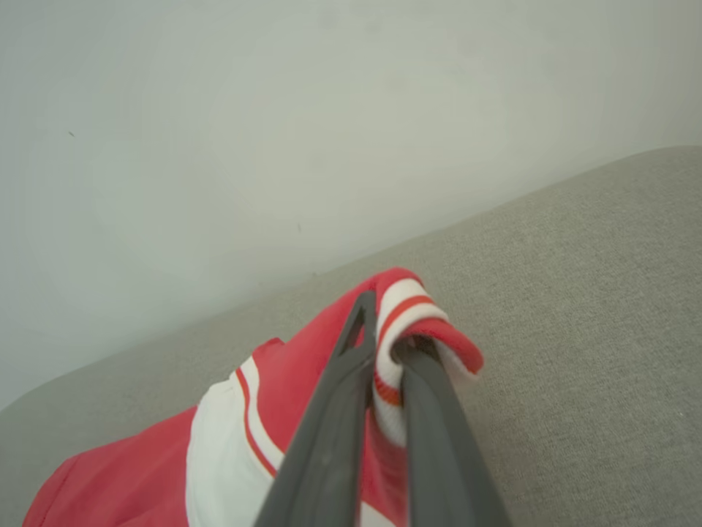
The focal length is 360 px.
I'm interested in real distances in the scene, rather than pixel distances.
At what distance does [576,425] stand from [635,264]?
139 mm

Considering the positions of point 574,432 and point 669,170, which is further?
point 669,170

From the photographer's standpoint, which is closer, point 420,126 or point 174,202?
point 420,126

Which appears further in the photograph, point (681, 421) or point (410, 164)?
point (410, 164)

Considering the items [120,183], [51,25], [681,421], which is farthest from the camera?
[120,183]

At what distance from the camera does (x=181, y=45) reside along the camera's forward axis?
1.423 feet

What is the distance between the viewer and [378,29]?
0.404 m

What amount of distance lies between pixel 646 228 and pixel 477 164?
9.59 inches

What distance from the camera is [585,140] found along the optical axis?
0.439 metres

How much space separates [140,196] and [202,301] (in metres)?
0.194

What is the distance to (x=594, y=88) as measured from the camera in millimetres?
406

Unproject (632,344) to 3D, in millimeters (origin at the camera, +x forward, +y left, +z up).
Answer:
(195, -173, -49)

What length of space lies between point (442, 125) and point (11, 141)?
1.845 feet

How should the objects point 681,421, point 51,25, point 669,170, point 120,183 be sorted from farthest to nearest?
point 120,183 → point 51,25 → point 669,170 → point 681,421

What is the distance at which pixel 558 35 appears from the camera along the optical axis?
384 millimetres

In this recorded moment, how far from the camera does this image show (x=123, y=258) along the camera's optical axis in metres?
0.605

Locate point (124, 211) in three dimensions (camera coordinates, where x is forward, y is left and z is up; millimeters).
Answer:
(559, 323, 73)

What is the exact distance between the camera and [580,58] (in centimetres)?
39.1

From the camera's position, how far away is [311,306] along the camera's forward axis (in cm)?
40.4

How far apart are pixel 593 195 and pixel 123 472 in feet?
1.562

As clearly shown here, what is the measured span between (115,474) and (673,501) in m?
0.367

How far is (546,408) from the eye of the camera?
191 millimetres

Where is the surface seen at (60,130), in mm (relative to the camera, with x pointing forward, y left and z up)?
(500, 367, 168)
